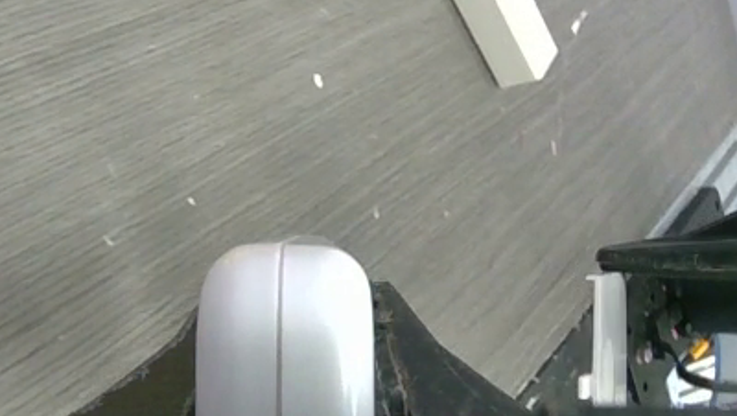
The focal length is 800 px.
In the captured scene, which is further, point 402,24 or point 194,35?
point 402,24

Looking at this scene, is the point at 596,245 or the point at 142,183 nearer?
the point at 142,183

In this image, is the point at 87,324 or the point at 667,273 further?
the point at 87,324

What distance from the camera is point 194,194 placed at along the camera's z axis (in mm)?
272

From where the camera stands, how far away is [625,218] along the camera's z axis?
0.522 meters

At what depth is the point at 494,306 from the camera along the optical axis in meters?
0.403

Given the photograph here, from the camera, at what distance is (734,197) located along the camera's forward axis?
67.3 cm

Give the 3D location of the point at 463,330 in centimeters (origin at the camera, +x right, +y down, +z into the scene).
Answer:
(4.4, 5.8, 38.3)

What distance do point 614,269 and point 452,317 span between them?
0.594 ft

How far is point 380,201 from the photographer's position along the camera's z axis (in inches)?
13.56

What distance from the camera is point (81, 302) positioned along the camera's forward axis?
9.40 inches

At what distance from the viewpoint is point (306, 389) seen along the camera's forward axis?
7.8 centimetres

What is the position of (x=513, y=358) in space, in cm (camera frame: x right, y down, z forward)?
(7.3, 7.7, 41.3)

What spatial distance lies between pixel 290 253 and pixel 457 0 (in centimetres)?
33.0

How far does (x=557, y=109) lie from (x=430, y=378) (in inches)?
15.37

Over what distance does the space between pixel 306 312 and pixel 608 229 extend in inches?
17.77

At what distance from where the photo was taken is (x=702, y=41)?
0.652 meters

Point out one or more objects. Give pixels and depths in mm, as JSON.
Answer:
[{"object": "white remote control", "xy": [282, 413], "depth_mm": 77}]
